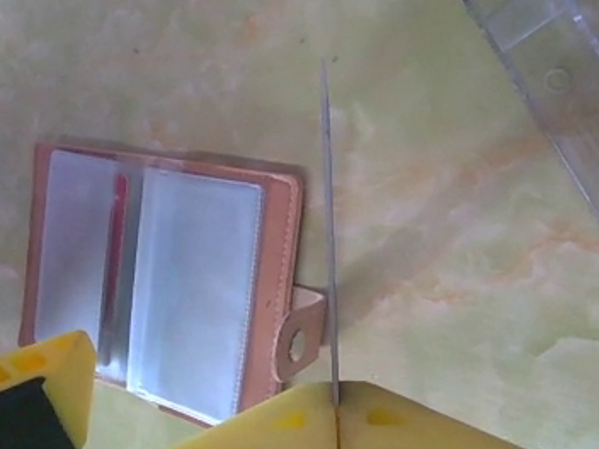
Q: I want to know how far the spot at (273, 369) is from the camera.
Options: 37 cm | 25 cm | 77 cm | 53 cm
A: 25 cm
Q: I want to know how far the spot at (577, 19) is from the camera.
Options: 9 cm | 41 cm | 19 cm
A: 19 cm
Q: I want to know how far the spot at (506, 298) is from the camera.
Options: 134 cm | 72 cm | 21 cm | 39 cm
A: 21 cm
Q: I want to know how far the spot at (62, 332) is from the camera.
Options: 97 cm | 33 cm | 57 cm
A: 33 cm
Q: I want to know how far the spot at (75, 109) is from the camera.
Options: 16 cm | 32 cm | 8 cm | 4 cm
A: 32 cm
Q: I want to know how far the spot at (138, 255) is from the camera.
Options: 29 cm | 8 cm | 12 cm | 19 cm
A: 29 cm
